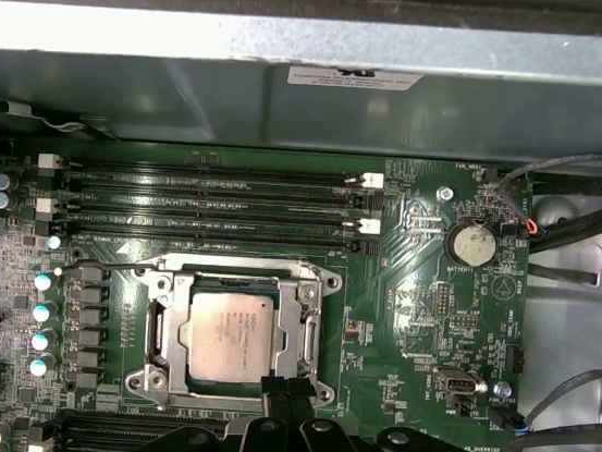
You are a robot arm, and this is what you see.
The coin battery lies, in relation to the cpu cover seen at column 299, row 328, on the right side of it in the image.
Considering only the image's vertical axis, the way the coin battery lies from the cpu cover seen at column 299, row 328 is up.
